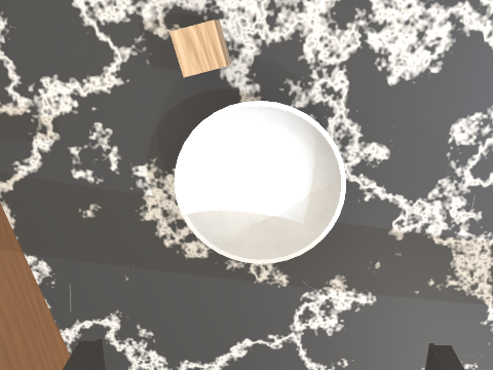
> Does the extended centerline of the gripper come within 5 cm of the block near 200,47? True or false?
False
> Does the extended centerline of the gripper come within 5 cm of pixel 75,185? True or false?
False
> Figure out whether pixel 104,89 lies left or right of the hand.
Left
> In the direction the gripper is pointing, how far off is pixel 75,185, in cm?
About 19.3 cm
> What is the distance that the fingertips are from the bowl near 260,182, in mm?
About 188 mm
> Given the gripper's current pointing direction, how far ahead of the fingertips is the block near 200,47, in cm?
About 16.8 cm
